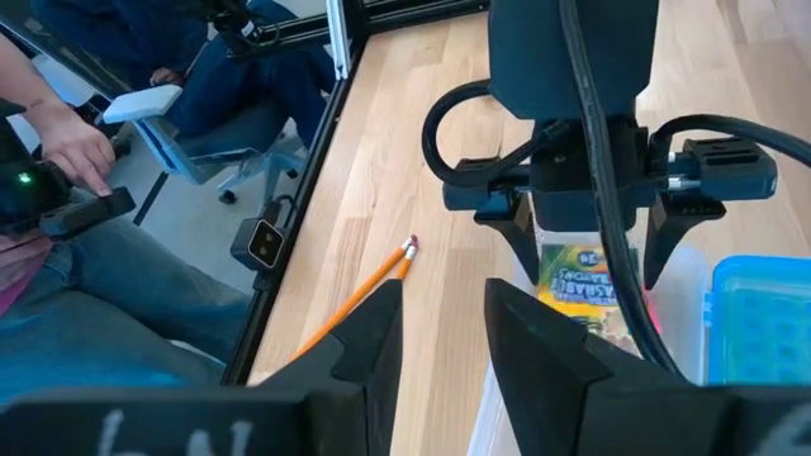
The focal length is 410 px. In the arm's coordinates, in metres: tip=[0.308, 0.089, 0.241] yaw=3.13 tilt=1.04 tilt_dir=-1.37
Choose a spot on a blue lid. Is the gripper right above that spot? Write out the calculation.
Blue lid: pixel (758, 309)
Spot straight below the gripper: (530, 446)
Gap right in the image ≈ 0.176 m
Gap up in the image ≈ 0.081 m
Image right, in the arm's axes = (cos(yaw), sin(yaw)) = (cos(3.13), sin(3.13)) = (-1.000, 0.012)
Image up, in the arm's axes = (-sin(yaw), cos(yaw)) = (-0.012, -1.000)
Move = gap right × image right + gap up × image up = 0.176 × (-1.000, 0.012) + 0.081 × (-0.012, -1.000) = (-0.177, -0.079) m
New position = tip + move = (0.308, 0.089) + (-0.177, -0.079) = (0.131, 0.010) m
Distance to move = √((-0.177)² + (-0.079)²) = 0.194 m
Lined up (within 0.02 m)? 0.194 ≥ 0.02, so no
